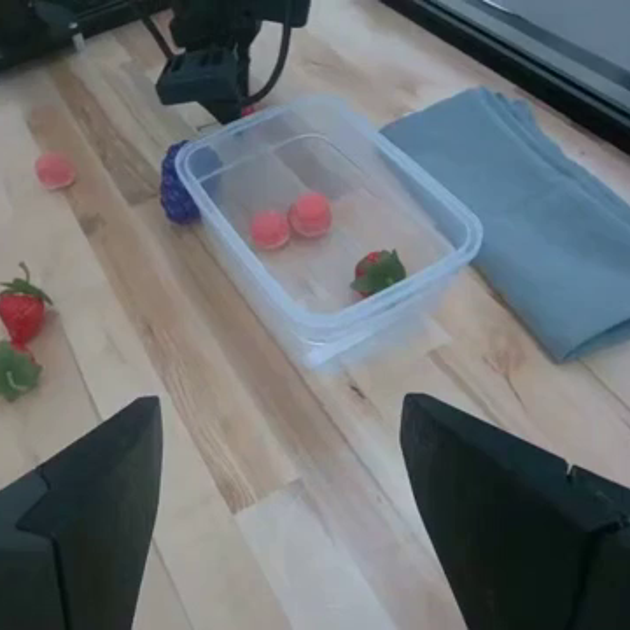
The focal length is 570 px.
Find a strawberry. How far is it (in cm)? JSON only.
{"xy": [23, 300], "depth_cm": 38.7}
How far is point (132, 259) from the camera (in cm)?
43.4
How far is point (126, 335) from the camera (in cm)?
39.3
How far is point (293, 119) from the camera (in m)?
0.39
